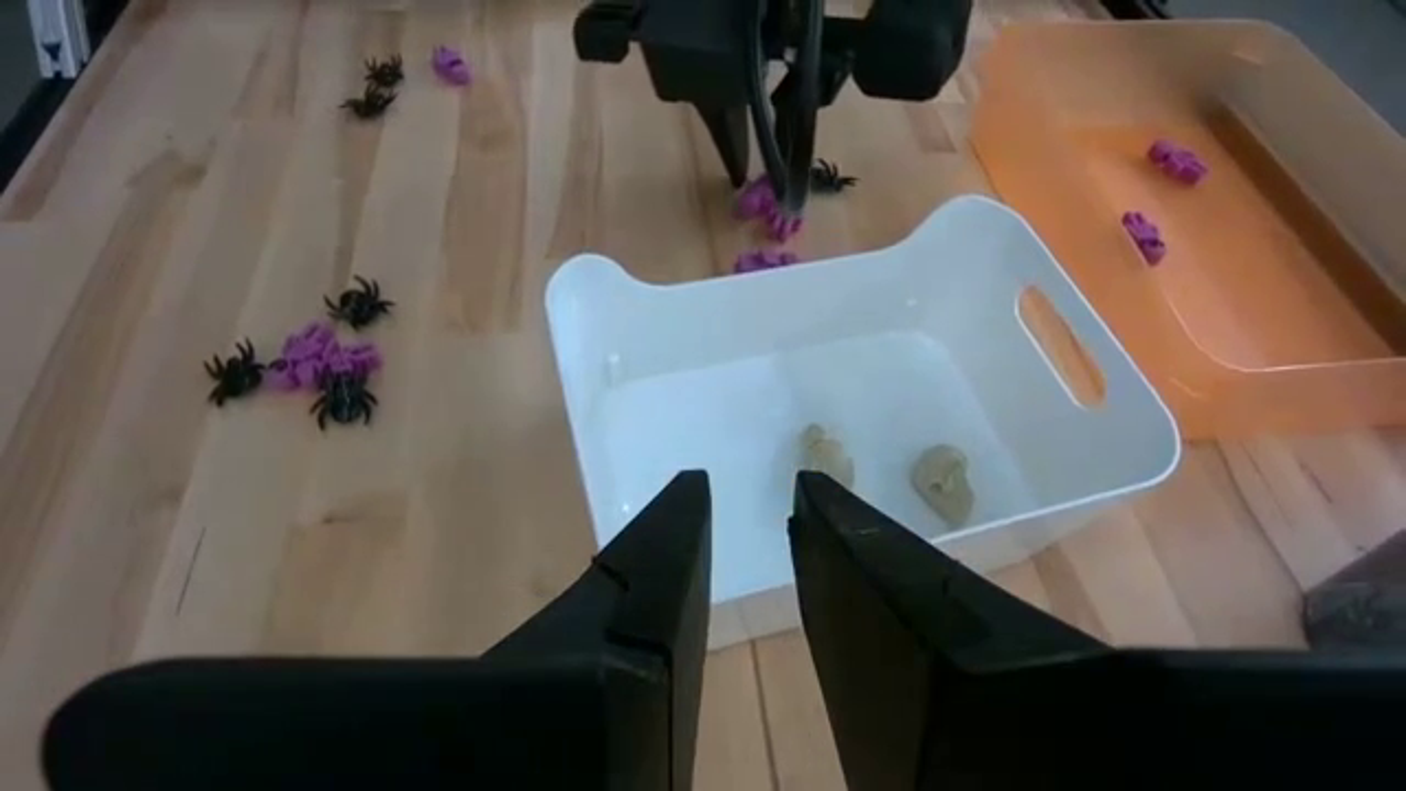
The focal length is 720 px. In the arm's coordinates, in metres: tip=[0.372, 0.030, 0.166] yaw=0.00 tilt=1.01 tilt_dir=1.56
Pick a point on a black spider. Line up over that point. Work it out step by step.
Black spider: at (359, 308)
Going straight down, the gripper lands at: (719, 752)
Error right in the picture ≈ -0.172 m
Error up in the picture ≈ 0.188 m
Picture right, in the arm's axes = (cos(yaw), sin(yaw)) = (cos(0.00), sin(0.00)) = (1.000, 0.000)
Picture up, in the arm's axes = (-sin(yaw), cos(yaw)) = (0.000, 1.000)
Move = error right · picture right + error up · picture up = -0.172 · (1.000, 0.000) + 0.188 · (0.000, 1.000) = (-0.172, 0.188) m
Goal = tip + move = (0.372, 0.030) + (-0.172, 0.188) = (0.200, 0.218) m
Length of the move = √((-0.172)² + 0.188²) = 0.255 m
Already lined up (within 0.02 m)? 0.255 ≥ 0.02, so no
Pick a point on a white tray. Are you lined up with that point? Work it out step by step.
White tray: at (871, 343)
Going straight down, the gripper lands at: (719, 752)
Error right in the picture ≈ 0.074 m
Error up in the picture ≈ 0.179 m
Picture right, in the arm's axes = (cos(yaw), sin(yaw)) = (cos(0.00), sin(0.00)) = (1.000, 0.000)
Picture up, in the arm's axes = (-sin(yaw), cos(yaw)) = (0.000, 1.000)
Move = error right · picture right + error up · picture up = 0.074 · (1.000, 0.000) + 0.179 · (0.000, 1.000) = (0.074, 0.179) m
Goal = tip + move = (0.372, 0.030) + (0.074, 0.179) = (0.446, 0.209) m
Length of the move = √(0.074² + 0.179²) = 0.194 m
Lined up (within 0.02 m)? 0.194 ≥ 0.02, so no
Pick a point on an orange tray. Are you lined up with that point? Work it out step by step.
Orange tray: at (1257, 326)
Going straight down, the gripper lands at: (719, 752)
Error right in the picture ≈ 0.286 m
Error up in the picture ≈ 0.206 m
Picture right, in the arm's axes = (cos(yaw), sin(yaw)) = (cos(0.00), sin(0.00)) = (1.000, 0.000)
Picture up, in the arm's axes = (-sin(yaw), cos(yaw)) = (0.000, 1.000)
Move = error right · picture right + error up · picture up = 0.286 · (1.000, 0.000) + 0.206 · (0.000, 1.000) = (0.286, 0.206) m
Goal = tip + move = (0.372, 0.030) + (0.286, 0.206) = (0.658, 0.236) m
Length of the move = √(0.286² + 0.206²) = 0.352 m
Lined up (within 0.02 m)? 0.352 ≥ 0.02, so no
